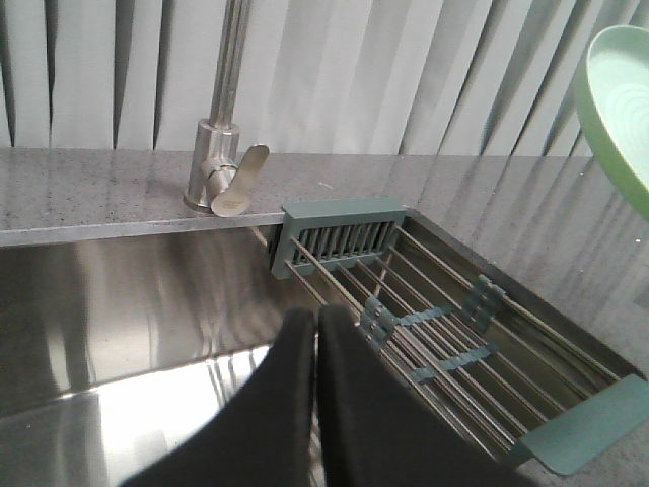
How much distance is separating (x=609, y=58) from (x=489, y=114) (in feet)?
2.039

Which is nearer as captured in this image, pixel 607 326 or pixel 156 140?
pixel 607 326

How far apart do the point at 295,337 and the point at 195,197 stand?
0.459 metres

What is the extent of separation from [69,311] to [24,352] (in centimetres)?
5.5

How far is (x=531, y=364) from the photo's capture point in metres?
0.552

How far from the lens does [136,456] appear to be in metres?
0.498

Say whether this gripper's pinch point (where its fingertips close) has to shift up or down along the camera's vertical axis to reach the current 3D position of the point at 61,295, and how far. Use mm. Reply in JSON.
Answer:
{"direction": "down", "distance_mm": 43}

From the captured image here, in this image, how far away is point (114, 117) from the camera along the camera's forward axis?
626 millimetres

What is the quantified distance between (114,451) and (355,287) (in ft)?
1.078

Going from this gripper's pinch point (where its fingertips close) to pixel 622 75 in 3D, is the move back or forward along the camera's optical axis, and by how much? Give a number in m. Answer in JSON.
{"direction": "forward", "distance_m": 0.258}

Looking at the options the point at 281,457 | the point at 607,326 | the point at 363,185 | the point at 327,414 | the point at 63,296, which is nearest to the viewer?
the point at 281,457

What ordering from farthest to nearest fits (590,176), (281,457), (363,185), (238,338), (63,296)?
(590,176) → (363,185) → (238,338) → (63,296) → (281,457)

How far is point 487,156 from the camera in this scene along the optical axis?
1.049 metres

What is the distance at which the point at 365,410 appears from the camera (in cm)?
7.4

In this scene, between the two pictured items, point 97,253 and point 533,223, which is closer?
point 97,253

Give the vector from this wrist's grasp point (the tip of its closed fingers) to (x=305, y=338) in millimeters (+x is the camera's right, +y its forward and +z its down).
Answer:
(-2, -22, -7)

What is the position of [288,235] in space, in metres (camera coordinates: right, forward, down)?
(-0.029, 0.592, 0.020)

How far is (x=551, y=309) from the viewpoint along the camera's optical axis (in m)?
0.556

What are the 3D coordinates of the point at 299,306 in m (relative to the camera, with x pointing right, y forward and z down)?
(-0.018, 0.667, 0.117)

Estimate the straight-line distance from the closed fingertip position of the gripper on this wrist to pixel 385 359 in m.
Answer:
0.379

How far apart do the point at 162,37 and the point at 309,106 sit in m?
0.239

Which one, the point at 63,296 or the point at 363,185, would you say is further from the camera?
the point at 363,185

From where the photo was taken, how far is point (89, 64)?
22.39 inches

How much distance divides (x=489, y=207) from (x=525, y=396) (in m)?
0.324

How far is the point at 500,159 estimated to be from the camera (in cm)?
104.8

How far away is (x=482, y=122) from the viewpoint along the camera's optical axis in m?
0.977

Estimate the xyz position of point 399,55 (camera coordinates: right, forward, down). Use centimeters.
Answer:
(13.6, 79.6, -25.9)
